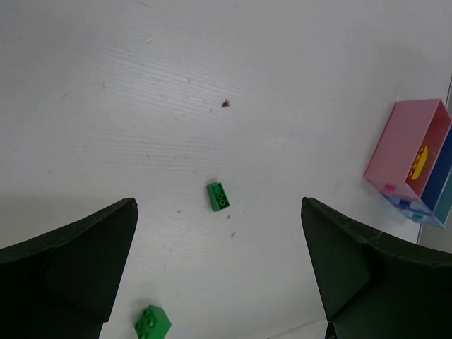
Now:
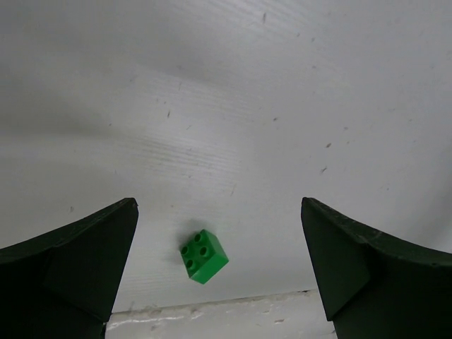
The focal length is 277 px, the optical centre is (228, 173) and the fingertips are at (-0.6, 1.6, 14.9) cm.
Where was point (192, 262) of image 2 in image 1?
[142, 334]
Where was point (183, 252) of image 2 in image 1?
[136, 328]
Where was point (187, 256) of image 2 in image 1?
[139, 330]
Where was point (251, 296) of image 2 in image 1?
out of view
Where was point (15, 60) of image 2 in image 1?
out of view
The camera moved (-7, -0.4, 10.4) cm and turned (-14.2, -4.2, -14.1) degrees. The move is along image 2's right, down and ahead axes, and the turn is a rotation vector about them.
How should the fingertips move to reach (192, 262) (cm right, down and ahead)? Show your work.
Same point in image 1: (142, 334)
Lens distortion: small
Without the rotation = (142, 334) rotated by (14.2, 4.2, 14.1) degrees = (146, 231)
Shift in x = 146 - 192 = -46 px
Pixels from centre = 146 - 228 = -82 px
Depth = (focal length · move right - pixels from centre · move ahead) / shift = (277 · (-7) - (-82) · 10.4) / (-46) = (-1939 - (-852.8)) / (-46) = -1086.2 / (-46) = 23.6 cm
Right of the camera = (x - centre x) · depth / focal length = (192 - 228) · 23.6 / 277 = -3.1 cm
Down from the camera = (y - centre y) · depth / focal length = (262 - 173) · 23.6 / 277 = 7.6 cm
Offset = (right, down, depth) - fingertips = (-3.1, 7.6, 23.6) - (-0.6, 1.6, 14.9) = (-2.5, 6.0, 8.7) cm
Would the fingertips close on that exact spot? no
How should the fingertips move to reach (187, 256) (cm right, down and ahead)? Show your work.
Same point in image 1: (139, 330)
Lens distortion: small
Without the rotation = (139, 330) rotated by (14.2, 4.2, 14.1) degrees = (144, 227)
Shift in x = 144 - 187 = -43 px
Pixels from centre = 144 - 228 = -84 px
Depth = (focal length · move right - pixels from centre · move ahead) / shift = (277 · (-7) - (-84) · 10.4) / (-43) = (-1939 - (-873.6)) / (-43) = -1065.4 / (-43) = 24.8 cm
Right of the camera = (x - centre x) · depth / focal length = (187 - 228) · 24.8 / 277 = -3.7 cm
Down from the camera = (y - centre y) · depth / focal length = (256 - 173) · 24.8 / 277 = 7.4 cm
Offset = (right, down, depth) - fingertips = (-3.7, 7.4, 24.8) - (-0.6, 1.6, 14.9) = (-3.1, 5.8, 9.9) cm
Would the fingertips close on that exact spot? no
